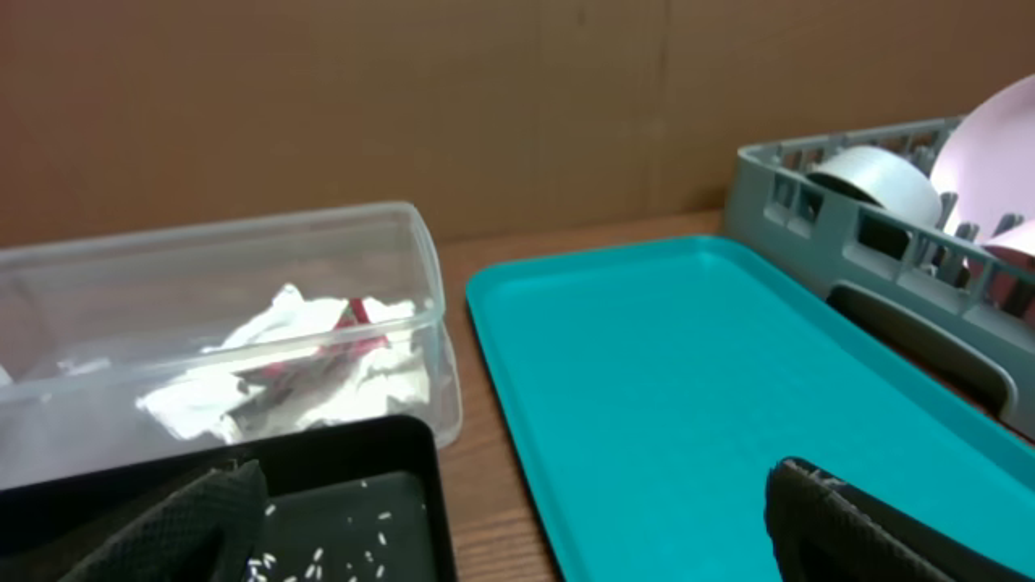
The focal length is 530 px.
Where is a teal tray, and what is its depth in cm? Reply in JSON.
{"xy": [681, 372], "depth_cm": 41.1}
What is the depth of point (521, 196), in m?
0.62
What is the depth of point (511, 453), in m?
0.35
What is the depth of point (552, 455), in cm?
34.4
